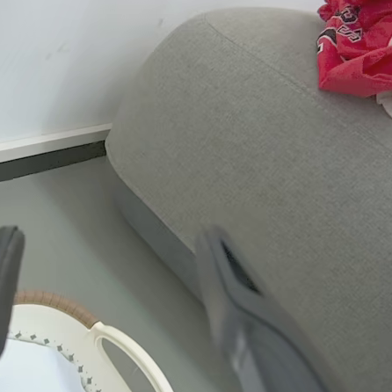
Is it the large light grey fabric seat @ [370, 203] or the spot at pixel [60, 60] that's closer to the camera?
The large light grey fabric seat @ [370, 203].
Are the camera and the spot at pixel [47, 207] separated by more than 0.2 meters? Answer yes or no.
Yes.
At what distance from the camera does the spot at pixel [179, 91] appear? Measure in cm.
49.8 centimeters.
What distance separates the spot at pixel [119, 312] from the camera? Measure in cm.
54.7 centimeters.
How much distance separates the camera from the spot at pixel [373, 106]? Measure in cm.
44.9 centimeters.
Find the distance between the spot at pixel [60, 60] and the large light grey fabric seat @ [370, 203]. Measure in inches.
15.8 inches.
